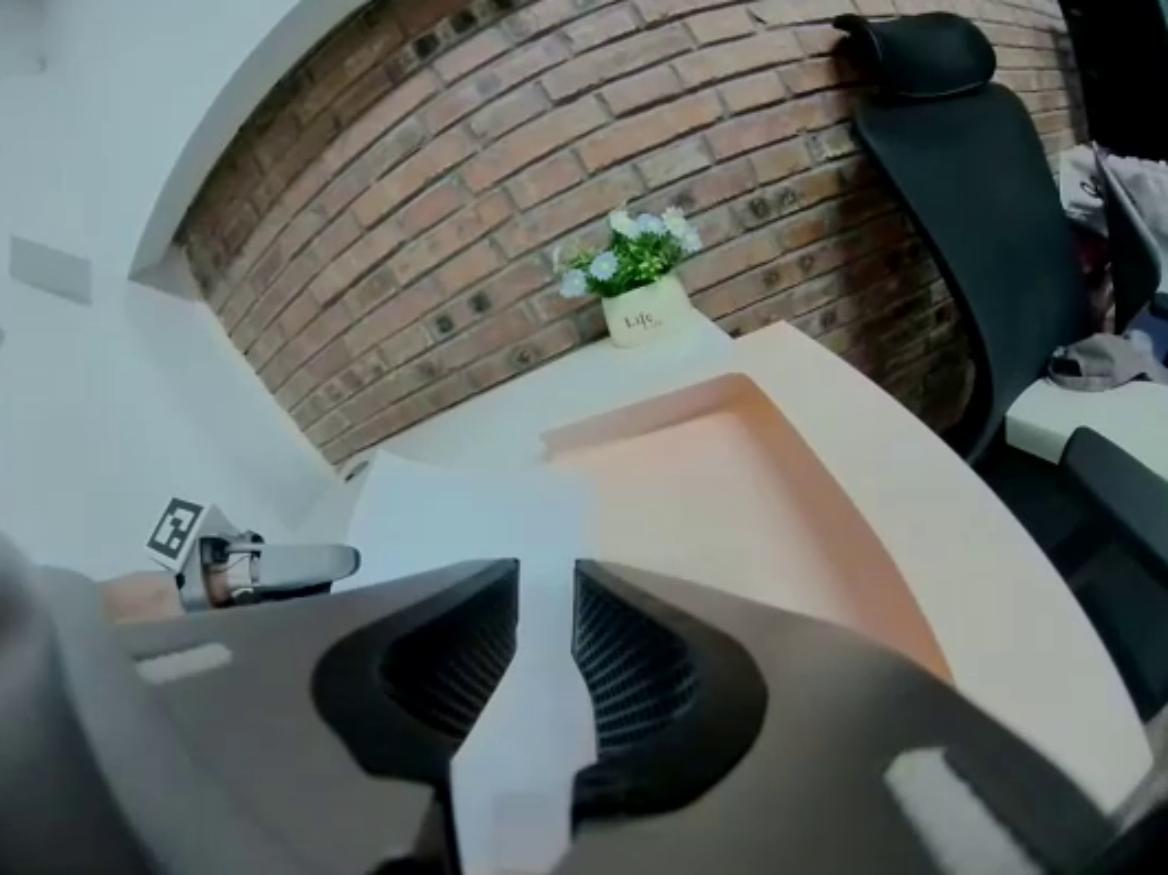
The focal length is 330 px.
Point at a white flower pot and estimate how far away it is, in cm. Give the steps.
Position in the image: (653, 311)
Edges: (609, 326), (686, 298)
Span in the image = √((686 − 609)² + (326 − 298)²) = 82 px
Actual span ≈ 11.2 cm
Distance = focal length × actual span / span in the image = 330 × 11.2 / 82 = 45.1 cm
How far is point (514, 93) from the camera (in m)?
0.39
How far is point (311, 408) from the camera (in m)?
0.69
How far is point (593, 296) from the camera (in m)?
0.53
